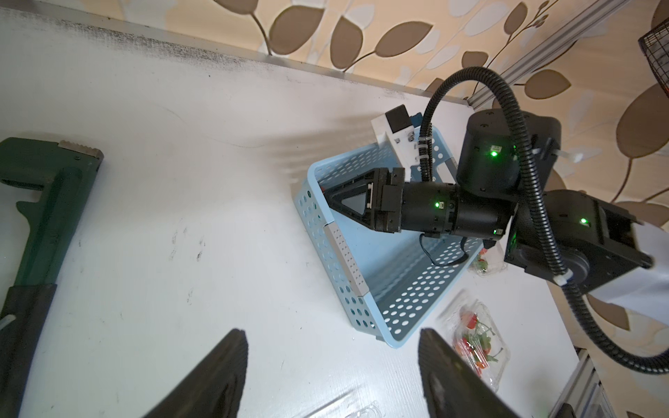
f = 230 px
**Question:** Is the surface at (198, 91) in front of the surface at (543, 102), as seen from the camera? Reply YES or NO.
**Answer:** YES

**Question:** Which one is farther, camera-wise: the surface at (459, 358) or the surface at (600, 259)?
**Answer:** surface at (600, 259)

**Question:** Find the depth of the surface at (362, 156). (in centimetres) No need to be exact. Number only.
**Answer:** 32

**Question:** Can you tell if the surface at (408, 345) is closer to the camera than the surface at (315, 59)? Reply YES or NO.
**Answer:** YES

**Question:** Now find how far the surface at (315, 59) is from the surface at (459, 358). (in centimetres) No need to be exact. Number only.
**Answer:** 49

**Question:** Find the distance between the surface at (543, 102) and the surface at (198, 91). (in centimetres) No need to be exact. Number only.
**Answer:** 83

